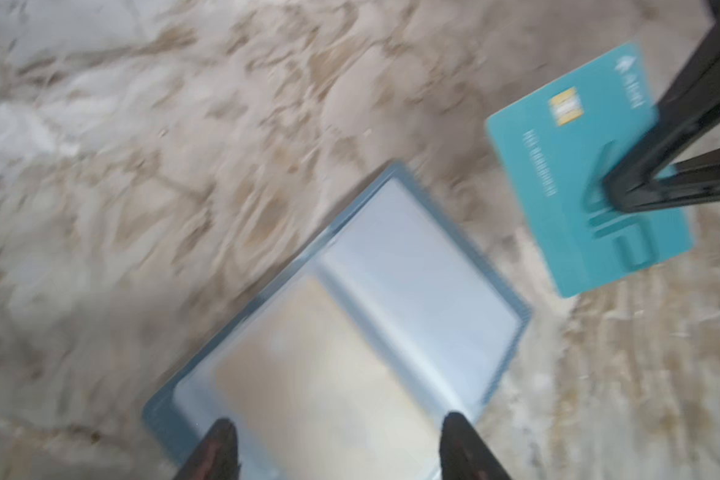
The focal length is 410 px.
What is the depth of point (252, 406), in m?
0.16
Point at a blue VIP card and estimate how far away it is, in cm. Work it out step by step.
Pixel: (560, 135)
Edge pixels: (558, 79), (641, 268)
Size in pixels = sqrt((641 - 558)^2 + (268 - 79)^2) = 206 px
Physical size ≈ 8.4 cm
Distance = focal length * physical size / size in pixels = 410 * 8.4 / 206 = 16.7 cm
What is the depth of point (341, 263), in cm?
18.6
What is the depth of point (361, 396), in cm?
17.0
